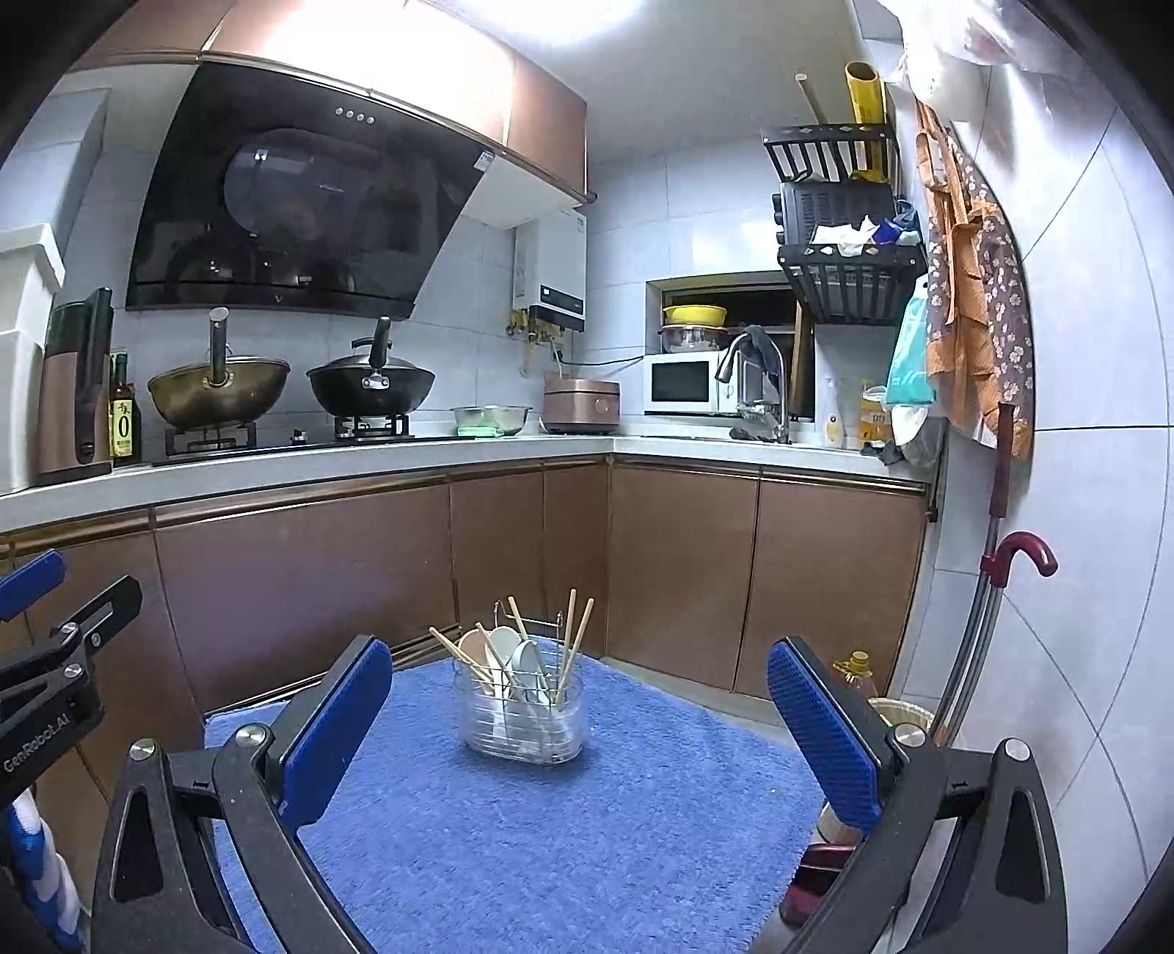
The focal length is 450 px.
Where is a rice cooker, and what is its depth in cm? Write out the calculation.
Position in the image: (582, 405)
Endpoints: (542, 401), (620, 410)
Apparent size = √((620 - 542)² + (410 - 401)²) = 79 px
Actual size ≈ 31.5 cm
Depth = focal length × actual size / apparent size = 450 × 31.5 / 79 = 179.4 cm
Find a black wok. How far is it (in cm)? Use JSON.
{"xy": [372, 388], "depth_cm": 88.3}
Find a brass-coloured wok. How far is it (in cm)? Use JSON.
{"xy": [217, 388], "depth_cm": 57.6}
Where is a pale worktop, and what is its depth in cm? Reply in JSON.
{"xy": [366, 458], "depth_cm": 69.1}
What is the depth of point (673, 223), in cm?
164.2
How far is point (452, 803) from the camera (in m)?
0.39
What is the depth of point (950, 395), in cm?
59.1
